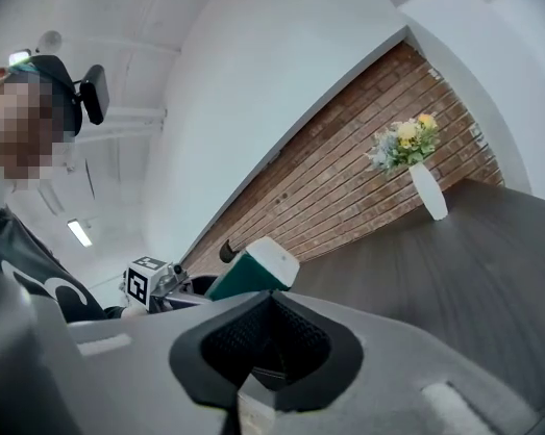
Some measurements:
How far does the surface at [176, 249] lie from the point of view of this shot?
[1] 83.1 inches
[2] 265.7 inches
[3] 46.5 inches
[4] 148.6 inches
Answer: 1
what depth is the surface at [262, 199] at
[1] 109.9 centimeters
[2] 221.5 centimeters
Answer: 1
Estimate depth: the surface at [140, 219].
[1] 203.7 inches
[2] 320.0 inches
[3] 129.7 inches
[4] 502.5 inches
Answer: 3
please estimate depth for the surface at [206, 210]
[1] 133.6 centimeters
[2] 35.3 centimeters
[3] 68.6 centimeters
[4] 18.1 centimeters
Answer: 1
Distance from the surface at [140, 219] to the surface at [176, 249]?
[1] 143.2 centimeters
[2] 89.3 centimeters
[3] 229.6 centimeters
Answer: 3
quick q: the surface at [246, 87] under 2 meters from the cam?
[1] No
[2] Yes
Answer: 2
